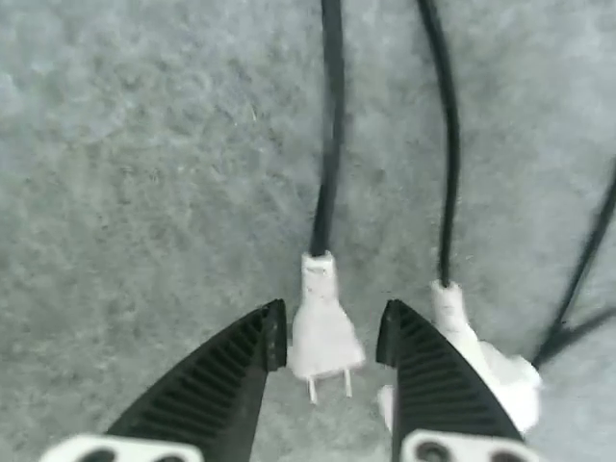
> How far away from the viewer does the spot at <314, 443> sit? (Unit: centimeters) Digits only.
17.5
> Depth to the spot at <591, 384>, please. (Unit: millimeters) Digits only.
230
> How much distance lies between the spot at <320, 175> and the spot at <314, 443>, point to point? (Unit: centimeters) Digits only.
11.0
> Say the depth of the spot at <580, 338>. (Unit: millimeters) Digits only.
211
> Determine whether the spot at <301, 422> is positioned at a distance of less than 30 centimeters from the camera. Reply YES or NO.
YES
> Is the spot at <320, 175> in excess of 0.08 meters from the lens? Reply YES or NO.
YES
